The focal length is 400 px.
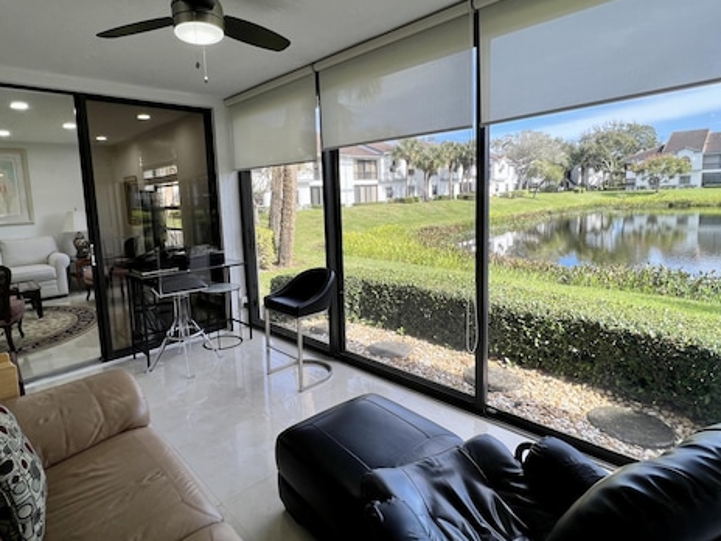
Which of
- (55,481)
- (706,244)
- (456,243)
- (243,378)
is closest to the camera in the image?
(55,481)

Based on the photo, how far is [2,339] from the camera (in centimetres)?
427

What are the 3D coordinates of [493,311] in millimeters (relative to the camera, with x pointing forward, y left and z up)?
(2720, -852, -255)

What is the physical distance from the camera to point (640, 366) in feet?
7.38

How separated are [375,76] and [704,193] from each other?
1.99 meters

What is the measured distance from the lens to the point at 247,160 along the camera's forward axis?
4002mm

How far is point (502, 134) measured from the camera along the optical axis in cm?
246

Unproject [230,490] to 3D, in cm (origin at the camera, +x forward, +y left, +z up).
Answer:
(209, 67, -111)

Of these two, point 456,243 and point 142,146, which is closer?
point 456,243

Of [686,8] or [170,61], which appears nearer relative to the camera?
[686,8]

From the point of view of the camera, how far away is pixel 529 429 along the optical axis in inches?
101

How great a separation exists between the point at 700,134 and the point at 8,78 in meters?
4.42

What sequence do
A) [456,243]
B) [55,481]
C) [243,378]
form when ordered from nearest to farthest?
[55,481] → [456,243] → [243,378]

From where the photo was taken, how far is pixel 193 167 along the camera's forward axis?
4.12 m

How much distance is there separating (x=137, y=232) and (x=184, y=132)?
1146 millimetres

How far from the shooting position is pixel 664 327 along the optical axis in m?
2.14

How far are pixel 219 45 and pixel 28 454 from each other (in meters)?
2.55

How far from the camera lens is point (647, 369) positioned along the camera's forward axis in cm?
223

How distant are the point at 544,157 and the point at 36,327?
557 cm

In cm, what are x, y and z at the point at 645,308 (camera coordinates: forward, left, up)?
(219, -145, -18)

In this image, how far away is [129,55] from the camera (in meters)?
2.70

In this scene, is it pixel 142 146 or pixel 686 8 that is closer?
pixel 686 8

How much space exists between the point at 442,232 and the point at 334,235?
98 centimetres
